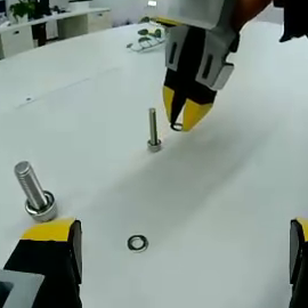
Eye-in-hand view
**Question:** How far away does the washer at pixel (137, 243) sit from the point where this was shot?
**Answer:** 215 mm

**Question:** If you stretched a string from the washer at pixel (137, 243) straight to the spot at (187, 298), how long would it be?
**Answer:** 70 mm

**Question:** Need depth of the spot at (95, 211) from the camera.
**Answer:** 247 mm

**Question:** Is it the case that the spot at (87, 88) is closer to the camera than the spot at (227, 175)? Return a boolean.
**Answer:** false

